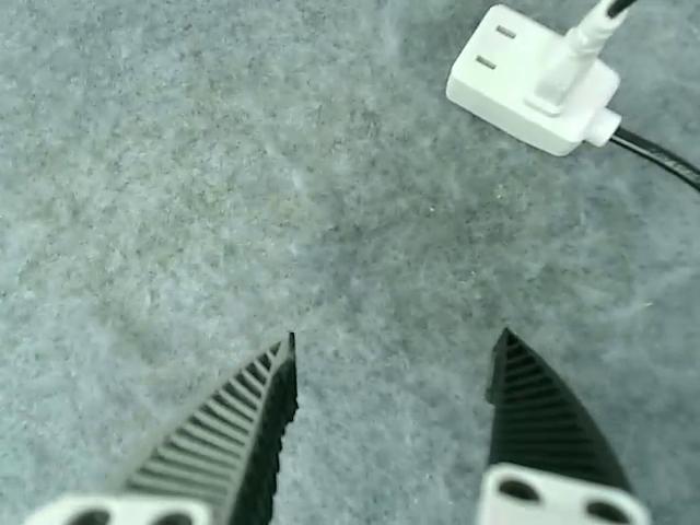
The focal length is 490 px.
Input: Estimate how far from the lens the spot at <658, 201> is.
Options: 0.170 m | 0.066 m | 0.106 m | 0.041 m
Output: 0.170 m
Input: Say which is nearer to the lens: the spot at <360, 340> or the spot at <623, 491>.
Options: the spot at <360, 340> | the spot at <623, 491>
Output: the spot at <623, 491>
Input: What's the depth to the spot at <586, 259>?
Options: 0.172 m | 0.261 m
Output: 0.172 m
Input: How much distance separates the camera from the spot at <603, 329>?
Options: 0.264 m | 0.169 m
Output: 0.169 m
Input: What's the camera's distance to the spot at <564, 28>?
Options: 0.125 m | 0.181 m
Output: 0.181 m
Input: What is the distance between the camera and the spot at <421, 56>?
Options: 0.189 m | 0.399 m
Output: 0.189 m
